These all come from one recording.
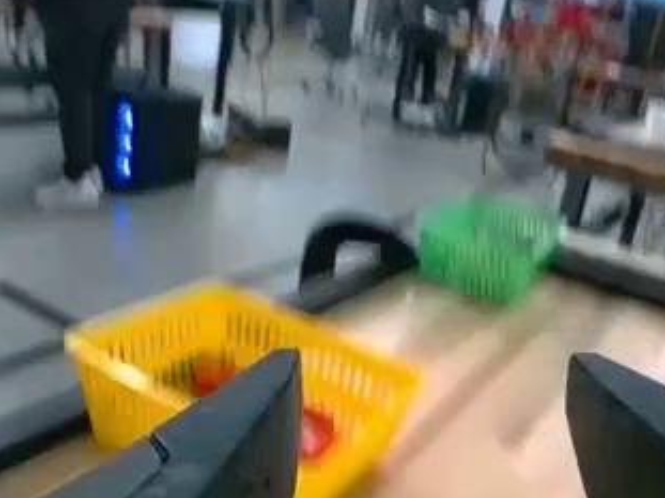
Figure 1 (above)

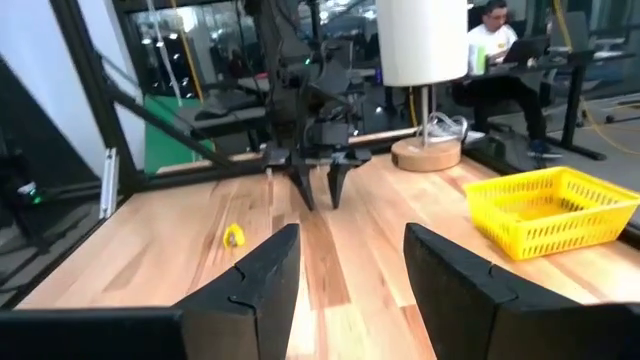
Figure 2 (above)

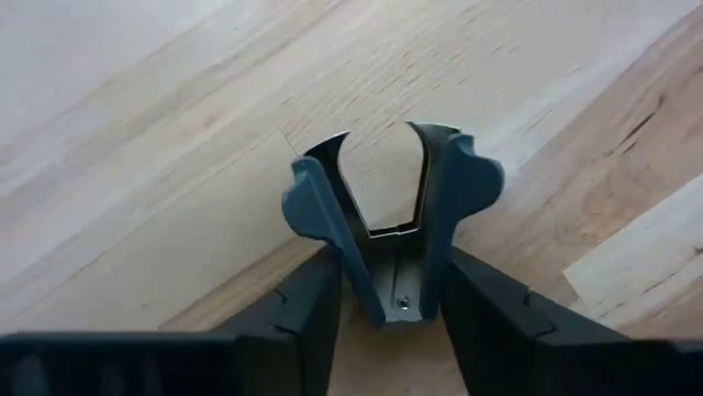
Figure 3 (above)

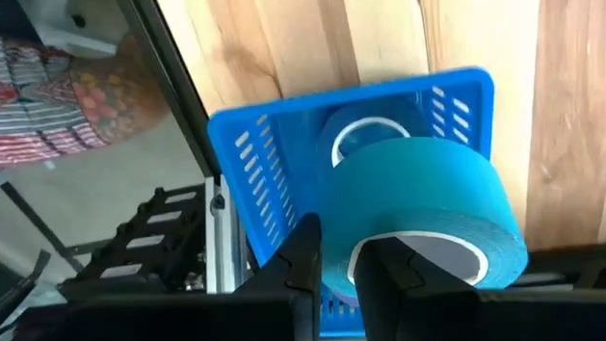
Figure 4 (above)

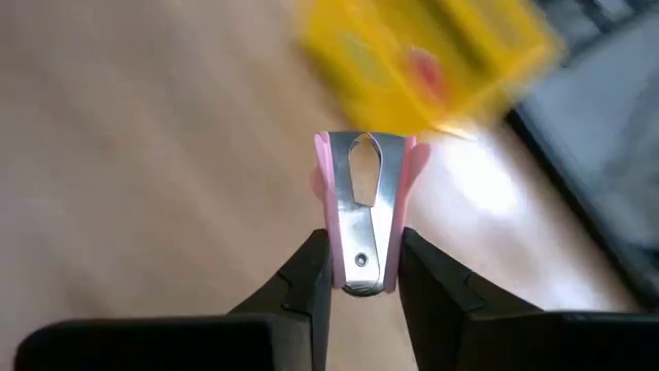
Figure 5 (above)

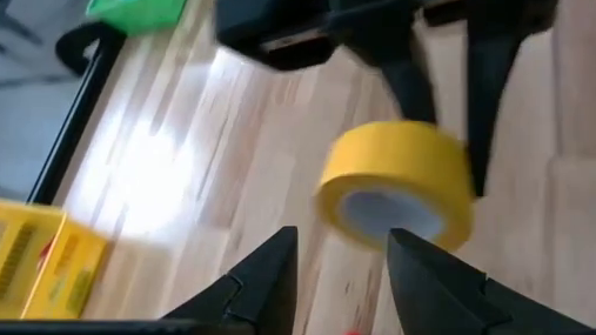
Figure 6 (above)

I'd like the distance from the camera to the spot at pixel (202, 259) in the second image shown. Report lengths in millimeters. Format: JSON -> {"estimate_mm": 450}
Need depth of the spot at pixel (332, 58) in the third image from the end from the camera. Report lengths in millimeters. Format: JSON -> {"estimate_mm": 172}
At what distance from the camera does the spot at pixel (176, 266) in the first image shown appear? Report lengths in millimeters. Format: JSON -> {"estimate_mm": 2770}
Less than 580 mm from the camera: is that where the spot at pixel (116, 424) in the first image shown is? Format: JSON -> {"estimate": true}
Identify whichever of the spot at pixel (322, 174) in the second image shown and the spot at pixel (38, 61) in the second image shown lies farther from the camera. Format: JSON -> {"estimate": "spot at pixel (38, 61) in the second image shown"}
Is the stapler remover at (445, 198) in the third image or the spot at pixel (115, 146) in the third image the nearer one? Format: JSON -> {"estimate": "stapler remover at (445, 198) in the third image"}
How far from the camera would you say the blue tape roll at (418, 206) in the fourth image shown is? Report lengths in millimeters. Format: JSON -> {"estimate_mm": 81}
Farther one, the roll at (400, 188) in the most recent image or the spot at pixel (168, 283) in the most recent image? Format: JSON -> {"estimate": "spot at pixel (168, 283) in the most recent image"}
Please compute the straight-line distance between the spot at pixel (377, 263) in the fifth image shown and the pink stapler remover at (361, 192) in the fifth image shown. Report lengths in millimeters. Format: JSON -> {"estimate_mm": 21}
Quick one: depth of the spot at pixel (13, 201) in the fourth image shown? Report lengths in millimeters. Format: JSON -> {"estimate_mm": 1267}
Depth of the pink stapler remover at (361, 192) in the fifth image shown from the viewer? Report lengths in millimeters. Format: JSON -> {"estimate_mm": 98}
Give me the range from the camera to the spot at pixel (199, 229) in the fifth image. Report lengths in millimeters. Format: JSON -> {"estimate_mm": 137}
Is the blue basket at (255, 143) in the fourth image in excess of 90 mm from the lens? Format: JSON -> {"estimate": true}
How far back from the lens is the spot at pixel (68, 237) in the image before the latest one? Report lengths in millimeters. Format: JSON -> {"estimate_mm": 117}
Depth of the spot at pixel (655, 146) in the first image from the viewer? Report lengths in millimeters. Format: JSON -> {"estimate_mm": 1637}
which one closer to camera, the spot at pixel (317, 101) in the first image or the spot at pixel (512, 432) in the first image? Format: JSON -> {"estimate": "spot at pixel (512, 432) in the first image"}
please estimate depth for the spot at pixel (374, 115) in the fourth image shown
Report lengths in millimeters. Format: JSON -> {"estimate_mm": 168}
